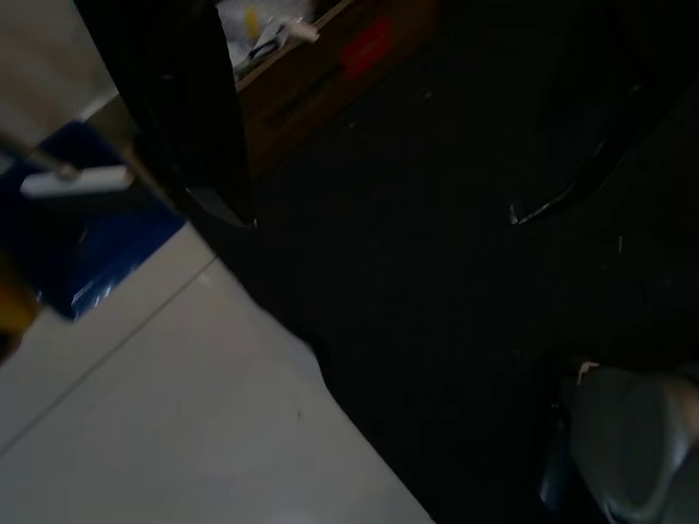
> Say the depth of the surface at column 576, row 186. A rough figure will do.
about 8 centimeters
> camera to the surface at column 308, row 314 distance pls
A rough figure will do.
about 69 centimeters
> Distance of the surface at column 247, row 296 from the lens? A rough figure will do.
about 68 centimeters
> I'd like the distance from the camera to the surface at column 154, row 310. A rough figure will do.
about 73 centimeters
> How far is the surface at column 533, row 366 from me, looking through this camera? A rough figure will do.
about 61 centimeters
